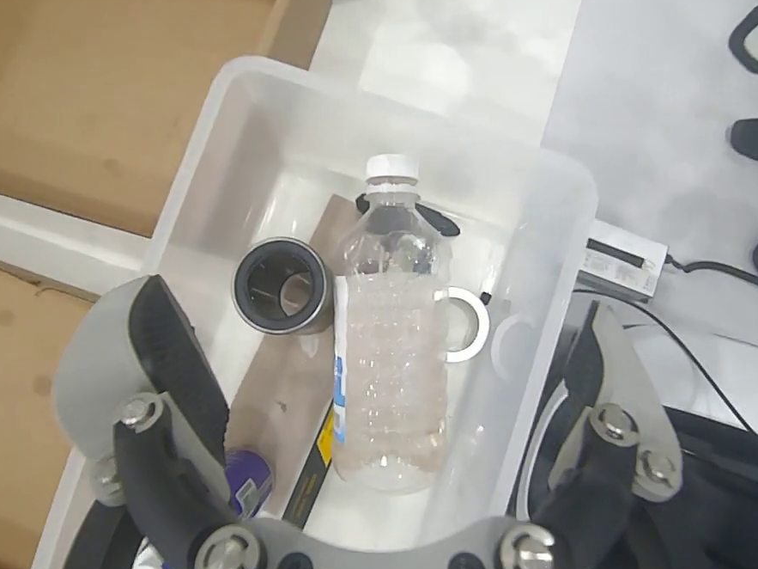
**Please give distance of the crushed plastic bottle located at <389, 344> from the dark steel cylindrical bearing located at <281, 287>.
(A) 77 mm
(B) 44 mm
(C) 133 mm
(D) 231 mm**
(A) 77 mm

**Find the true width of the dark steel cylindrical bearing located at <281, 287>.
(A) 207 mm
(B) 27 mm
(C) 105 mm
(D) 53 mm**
(D) 53 mm

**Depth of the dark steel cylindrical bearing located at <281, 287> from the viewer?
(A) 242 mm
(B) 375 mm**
(A) 242 mm

